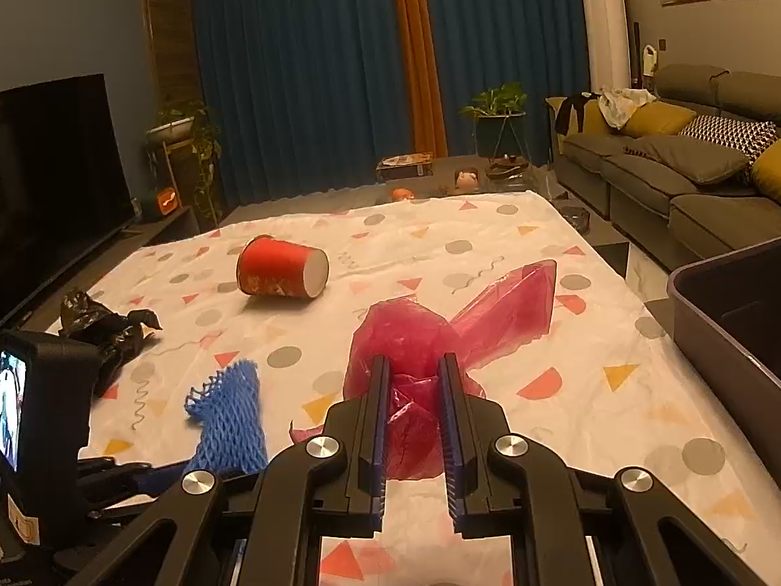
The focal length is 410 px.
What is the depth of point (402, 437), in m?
0.114
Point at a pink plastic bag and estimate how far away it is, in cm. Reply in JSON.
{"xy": [508, 313], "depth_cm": 14.2}
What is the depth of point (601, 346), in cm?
29.1
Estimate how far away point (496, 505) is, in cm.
6.5
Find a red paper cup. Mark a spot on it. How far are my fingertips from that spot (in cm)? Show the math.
Where the fingertips would meet: pixel (416, 383), depth ~ 12.9 cm
Red paper cup: pixel (270, 266), depth ~ 39.8 cm
Ahead = object depth - fingertip depth = 39.8 - 12.9 = 26.9 cm
Right of the fingertips ~ -14.6 cm
Down from the fingertips ~ -4.1 cm
Total distance = sqrt(ahead**2 + right**2 + down**2) = sqrt(26.9**2 + (-14.6)**2 + (-4.1)**2) = 30.9 cm
